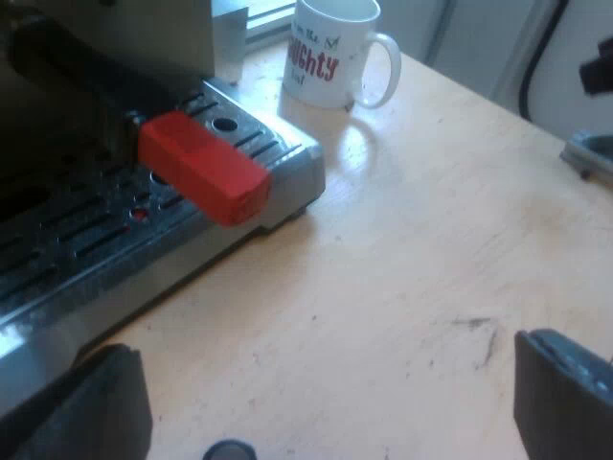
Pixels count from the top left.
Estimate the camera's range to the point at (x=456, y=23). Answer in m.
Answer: 1.361 m
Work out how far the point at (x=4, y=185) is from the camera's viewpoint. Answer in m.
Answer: 0.355 m
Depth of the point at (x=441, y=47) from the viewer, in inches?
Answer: 55.8 in
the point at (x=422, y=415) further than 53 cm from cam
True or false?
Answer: false
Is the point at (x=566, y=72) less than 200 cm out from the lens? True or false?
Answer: true
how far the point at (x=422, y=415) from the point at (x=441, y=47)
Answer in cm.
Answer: 122.4 cm
